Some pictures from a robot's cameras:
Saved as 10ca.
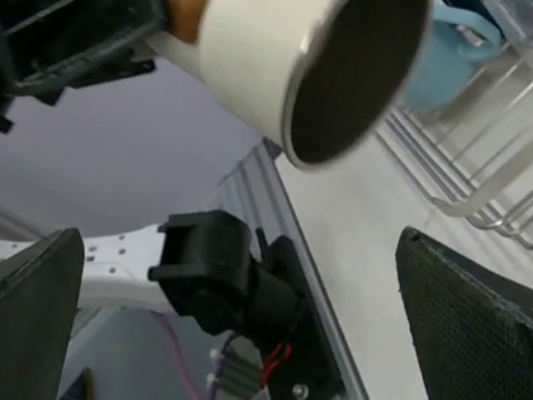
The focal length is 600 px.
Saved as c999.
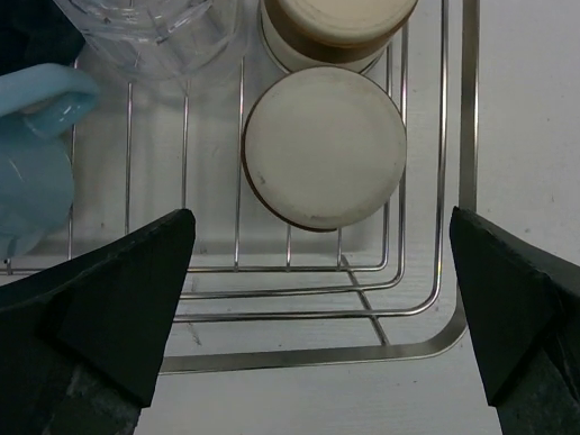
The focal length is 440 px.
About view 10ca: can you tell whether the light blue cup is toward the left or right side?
right
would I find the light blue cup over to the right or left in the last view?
left
